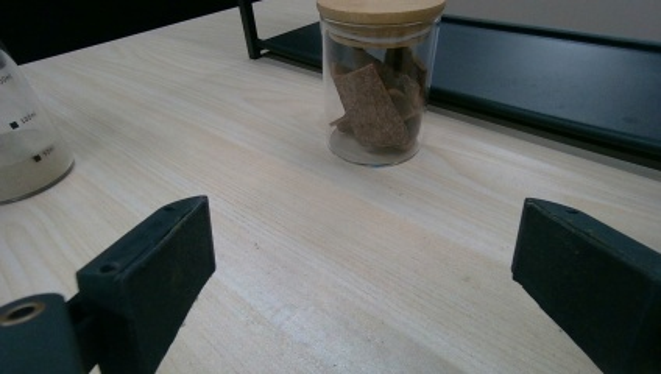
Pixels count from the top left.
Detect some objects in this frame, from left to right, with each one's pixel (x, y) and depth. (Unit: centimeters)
- glass jar: [33, 155]; 19.5 cm
- glass jar: [379, 55]; 17.1 cm
- black metal rack: [597, 94]; 25.4 cm

